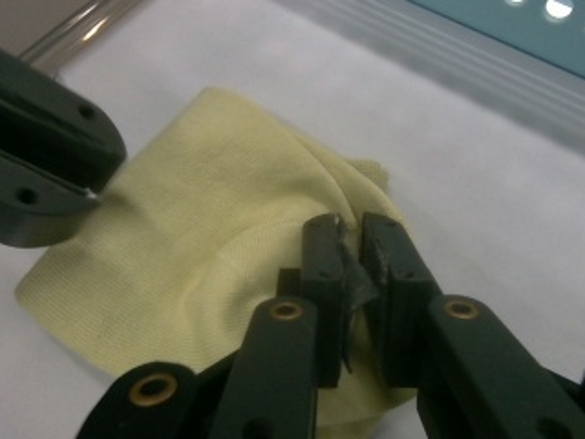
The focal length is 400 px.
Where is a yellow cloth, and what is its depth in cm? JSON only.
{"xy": [143, 291], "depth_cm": 10.0}
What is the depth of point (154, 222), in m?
0.103
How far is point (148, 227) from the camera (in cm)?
10.3
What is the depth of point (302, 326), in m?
0.058
